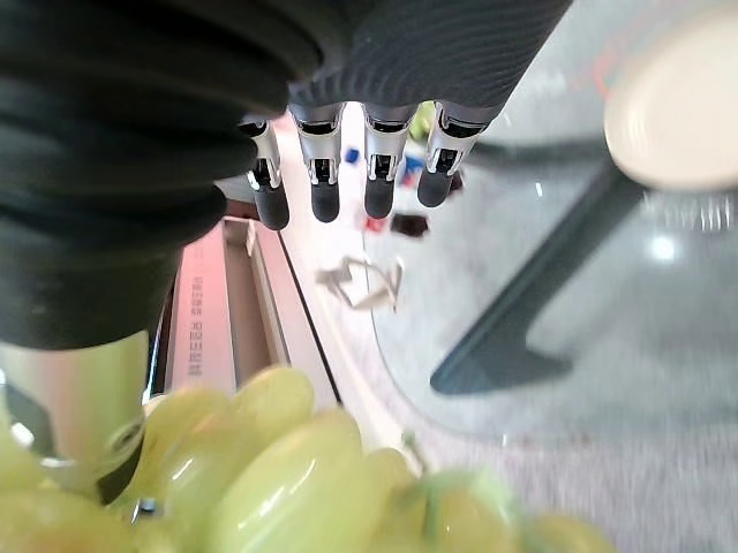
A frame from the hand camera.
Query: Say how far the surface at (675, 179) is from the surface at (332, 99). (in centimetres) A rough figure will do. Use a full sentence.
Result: From the surface at (675, 179) to the surface at (332, 99) it is 43 cm.
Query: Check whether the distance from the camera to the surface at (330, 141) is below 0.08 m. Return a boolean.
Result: false
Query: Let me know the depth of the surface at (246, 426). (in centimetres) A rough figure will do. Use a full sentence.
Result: From where the picture was taken, the surface at (246, 426) is about 10 cm away.
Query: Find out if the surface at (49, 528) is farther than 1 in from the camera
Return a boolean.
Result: true
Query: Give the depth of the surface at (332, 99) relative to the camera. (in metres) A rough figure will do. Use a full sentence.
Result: Looking through the camera, the surface at (332, 99) is about 0.10 m away.
